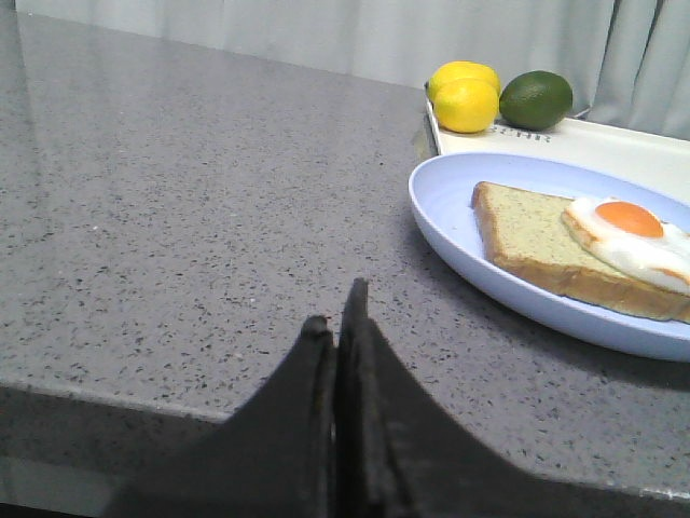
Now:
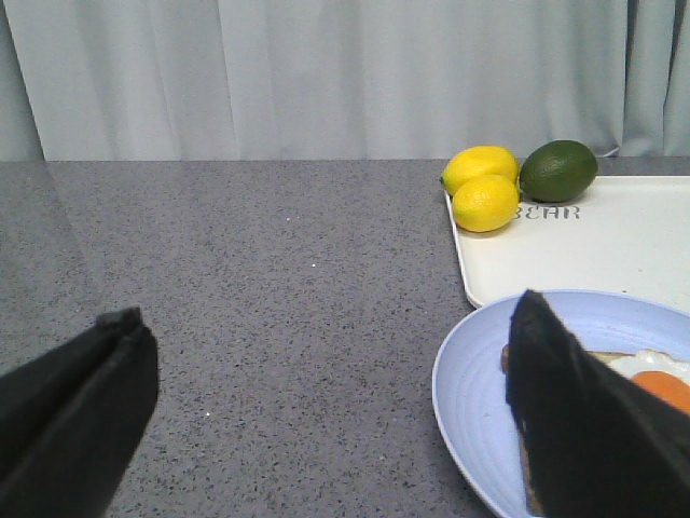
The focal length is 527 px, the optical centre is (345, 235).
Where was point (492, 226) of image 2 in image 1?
[470, 125]
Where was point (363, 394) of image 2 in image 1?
[333, 202]
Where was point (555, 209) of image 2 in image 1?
[528, 134]
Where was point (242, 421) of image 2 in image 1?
[206, 196]
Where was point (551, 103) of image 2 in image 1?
[535, 52]
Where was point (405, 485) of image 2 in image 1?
[368, 258]
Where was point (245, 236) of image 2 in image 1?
[222, 94]
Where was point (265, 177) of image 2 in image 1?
[247, 65]
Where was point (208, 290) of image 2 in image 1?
[180, 117]
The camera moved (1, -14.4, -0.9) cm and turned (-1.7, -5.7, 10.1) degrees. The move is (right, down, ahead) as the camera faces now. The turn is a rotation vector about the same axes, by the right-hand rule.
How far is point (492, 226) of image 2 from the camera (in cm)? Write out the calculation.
Same point in image 1: (470, 125)
Lens distortion: small
With the camera's turn undone = (470, 125) rotated by (1.7, 5.7, -10.1) degrees = (504, 80)
Parallax in y = 80 - 226 = -146 px
Pixels from centre = 80 - 235 = -155 px
Depth = (focal length · move down - pixels from centre · move ahead) / parallax = (527 · (-14.4) - (-155) · (-0.9)) / (-146) = (-7588.8 - 139.5) / (-146) = -7728.3 / (-146) = 52.9 cm
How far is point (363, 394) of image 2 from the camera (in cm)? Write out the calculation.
Same point in image 1: (333, 202)
Lens distortion: small
With the camera's turn undone = (333, 202) rotated by (1.7, 5.7, -10.1) degrees = (378, 184)
Parallax in y = 184 - 394 = -210 px
Pixels from centre = 184 - 235 = -51 px
Depth = (focal length · move down - pixels from centre · move ahead) / parallax = (527 · (-14.4) - (-51) · (-0.9)) / (-210) = (-7588.8 - 45.9) / (-210) = -7634.7 / (-210) = 36.4 cm
